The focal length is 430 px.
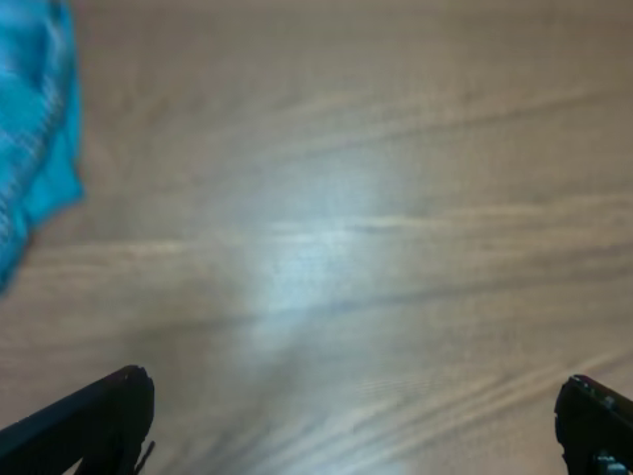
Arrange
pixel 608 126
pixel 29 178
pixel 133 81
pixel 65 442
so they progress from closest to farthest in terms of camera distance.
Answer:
1. pixel 65 442
2. pixel 29 178
3. pixel 133 81
4. pixel 608 126

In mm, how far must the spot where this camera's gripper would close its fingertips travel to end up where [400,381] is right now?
302

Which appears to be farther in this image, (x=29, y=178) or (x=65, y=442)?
(x=29, y=178)

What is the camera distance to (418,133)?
411 millimetres

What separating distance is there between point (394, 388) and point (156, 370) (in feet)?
0.650

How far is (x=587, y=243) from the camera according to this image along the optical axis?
425 mm

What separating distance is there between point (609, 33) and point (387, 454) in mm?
524

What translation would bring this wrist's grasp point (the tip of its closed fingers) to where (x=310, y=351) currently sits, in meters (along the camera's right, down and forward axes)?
(-0.012, 0.063, 0.272)

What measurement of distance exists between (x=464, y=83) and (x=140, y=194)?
1.071 ft

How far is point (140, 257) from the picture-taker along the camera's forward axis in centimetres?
35.6

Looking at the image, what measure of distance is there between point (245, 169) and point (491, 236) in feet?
0.793

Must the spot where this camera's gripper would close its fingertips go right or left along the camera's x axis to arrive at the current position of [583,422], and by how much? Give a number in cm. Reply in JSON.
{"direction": "right", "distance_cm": 4.5}

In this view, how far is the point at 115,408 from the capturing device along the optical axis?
8.6 centimetres

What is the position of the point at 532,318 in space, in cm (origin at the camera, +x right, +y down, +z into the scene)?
(21.3, 8.0, 40.2)

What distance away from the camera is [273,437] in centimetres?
35.2

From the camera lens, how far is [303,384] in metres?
0.361

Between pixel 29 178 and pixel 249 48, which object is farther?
pixel 249 48

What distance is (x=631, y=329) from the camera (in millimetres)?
419

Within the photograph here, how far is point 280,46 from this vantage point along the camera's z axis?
40.2 centimetres

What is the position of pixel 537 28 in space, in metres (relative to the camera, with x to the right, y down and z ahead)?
(0.246, -0.233, 0.453)

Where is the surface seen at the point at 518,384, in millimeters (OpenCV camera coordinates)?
(194, 141, 391)

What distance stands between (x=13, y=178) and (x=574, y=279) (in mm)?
489

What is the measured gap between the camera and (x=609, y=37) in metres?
0.469

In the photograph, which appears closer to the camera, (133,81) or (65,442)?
(65,442)

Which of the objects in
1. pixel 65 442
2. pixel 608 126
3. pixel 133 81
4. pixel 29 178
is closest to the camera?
pixel 65 442

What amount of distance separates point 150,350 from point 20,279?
0.358 feet

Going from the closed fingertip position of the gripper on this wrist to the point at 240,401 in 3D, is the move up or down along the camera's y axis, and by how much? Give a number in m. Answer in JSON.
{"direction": "down", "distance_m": 0.099}
